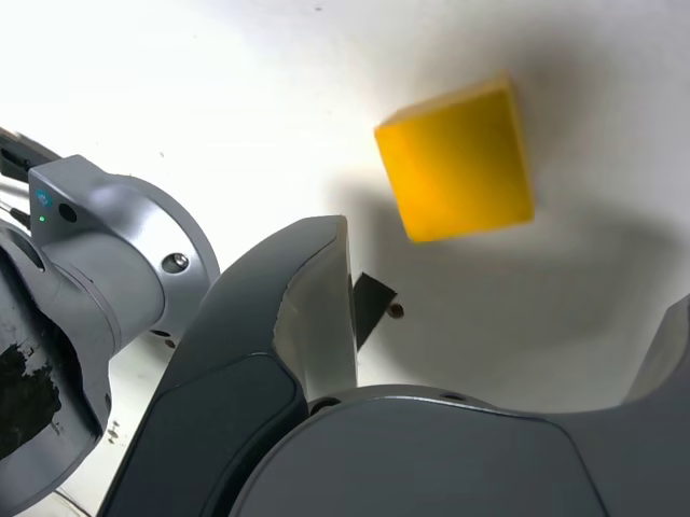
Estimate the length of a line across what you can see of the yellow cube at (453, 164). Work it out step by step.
True size ≈ 4.0 cm
Edge pixels: (389, 180), (523, 147)
Apparent size = sqrt((523 - 389)^2 + (180 - 147)^2) = 138 px
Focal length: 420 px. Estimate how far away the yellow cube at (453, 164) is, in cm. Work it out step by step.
Depth = focal length * true size / apparent size = 420 * 4.0 / 138 = 12.2 cm
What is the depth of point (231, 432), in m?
0.064
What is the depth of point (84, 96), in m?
0.214
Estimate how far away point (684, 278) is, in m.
0.156
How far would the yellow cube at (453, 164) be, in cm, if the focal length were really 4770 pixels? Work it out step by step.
Depth = focal length * true size / apparent size = 4770 * 4.0 / 138 = 138.3 cm
